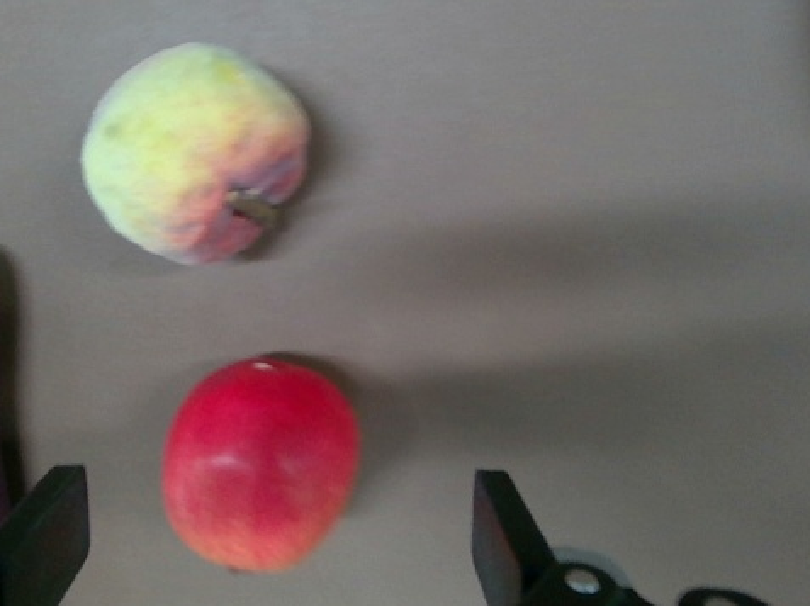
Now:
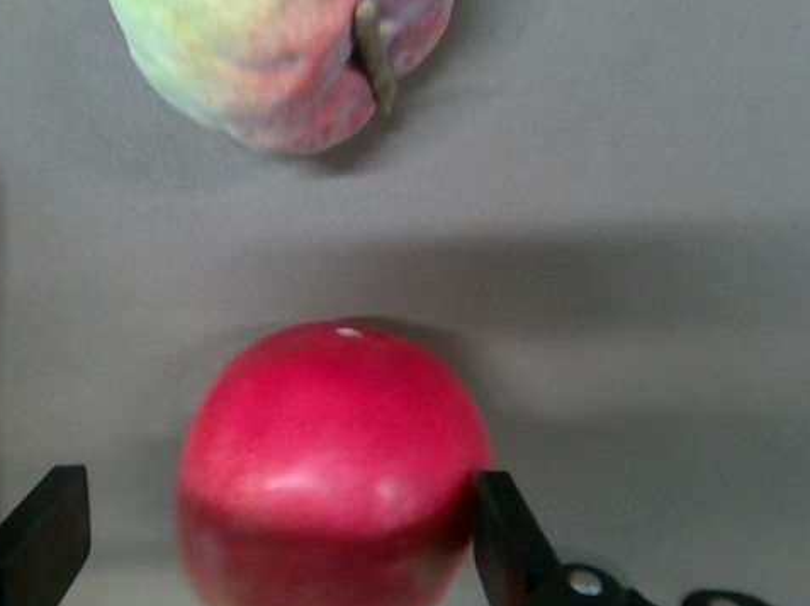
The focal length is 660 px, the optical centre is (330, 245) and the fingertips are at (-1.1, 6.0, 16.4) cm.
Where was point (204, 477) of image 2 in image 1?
[175, 462]
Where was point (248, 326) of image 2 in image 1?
[202, 362]
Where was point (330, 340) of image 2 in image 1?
[246, 373]
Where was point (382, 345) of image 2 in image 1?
[280, 374]
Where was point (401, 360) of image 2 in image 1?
[289, 383]
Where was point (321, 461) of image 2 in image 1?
[239, 447]
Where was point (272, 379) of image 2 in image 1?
[210, 401]
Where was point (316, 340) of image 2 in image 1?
[238, 374]
